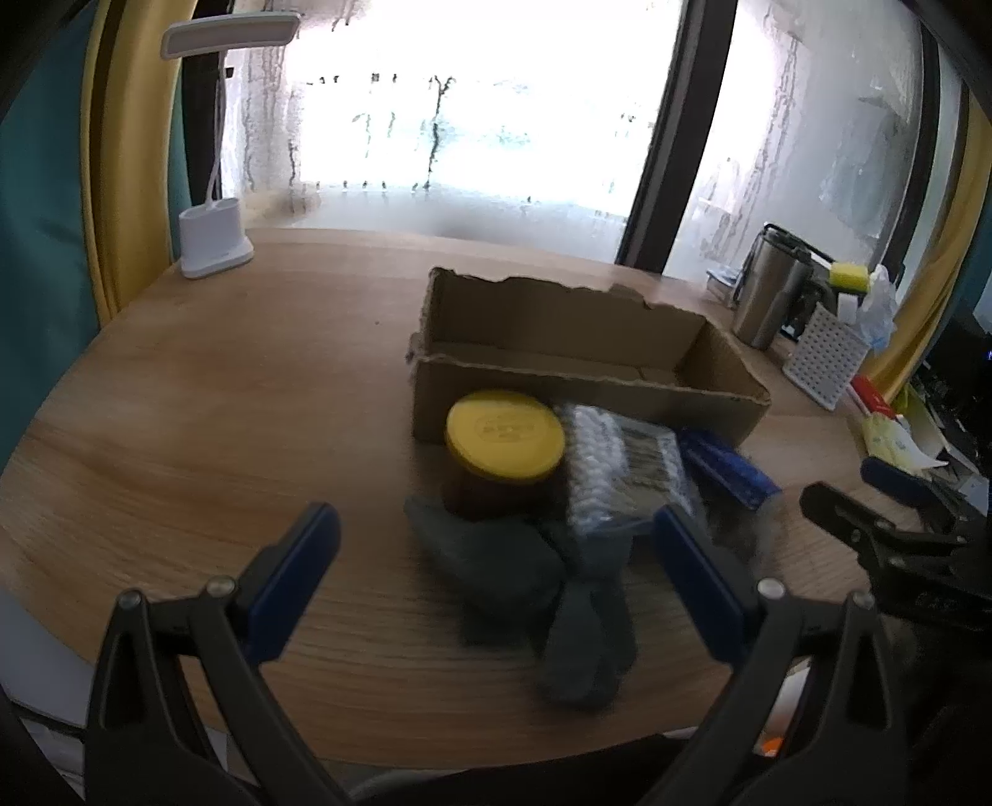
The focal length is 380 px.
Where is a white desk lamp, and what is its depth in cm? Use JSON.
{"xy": [215, 242], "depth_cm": 35.8}
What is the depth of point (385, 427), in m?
0.245
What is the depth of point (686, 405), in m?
0.221
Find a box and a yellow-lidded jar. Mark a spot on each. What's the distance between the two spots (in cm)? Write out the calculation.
Box: at (656, 362), depth: about 35.3 cm
Yellow-lidded jar: at (504, 440), depth: about 17.9 cm
Gap in the image plane: about 16.3 cm
Depth gap = 35.3 - 17.9 = 17.4 cm
Distance = sqrt(gap in the image plane^2 + depth gap^2) = sqrt(16.3^2 + 17.4^2) = 23.8 cm
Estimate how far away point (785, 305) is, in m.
0.407
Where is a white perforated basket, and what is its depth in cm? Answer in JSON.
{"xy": [818, 359], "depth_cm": 37.3}
